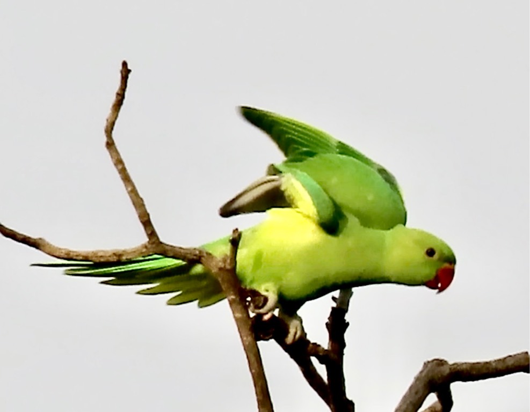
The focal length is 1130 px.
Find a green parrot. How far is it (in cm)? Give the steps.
Position in the image: (304, 233)
Endpoints: (46, 265), (439, 240)
Size in pixels = √((439 − 46)² + (265 − 240)²) = 394 px
Real size ≈ 33.0 cm
Distance from the camera = focal length × real size ÷ size in pixels = 1130 × 33.0 ÷ 394 = 94.6 cm
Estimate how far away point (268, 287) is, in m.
0.935
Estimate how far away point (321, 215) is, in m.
0.927
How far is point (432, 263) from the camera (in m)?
0.955
